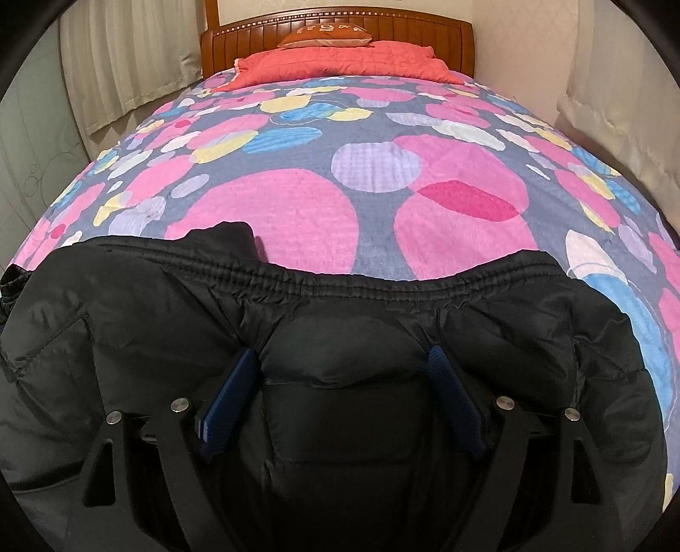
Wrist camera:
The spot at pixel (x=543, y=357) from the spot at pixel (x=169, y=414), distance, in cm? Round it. 15 cm
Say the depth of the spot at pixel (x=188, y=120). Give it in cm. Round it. 45 cm
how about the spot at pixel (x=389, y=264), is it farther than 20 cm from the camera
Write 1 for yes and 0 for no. 0
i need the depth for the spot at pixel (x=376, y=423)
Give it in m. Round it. 0.09 m
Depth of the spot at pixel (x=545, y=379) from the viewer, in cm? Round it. 8 cm
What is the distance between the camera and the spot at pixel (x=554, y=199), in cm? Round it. 20 cm
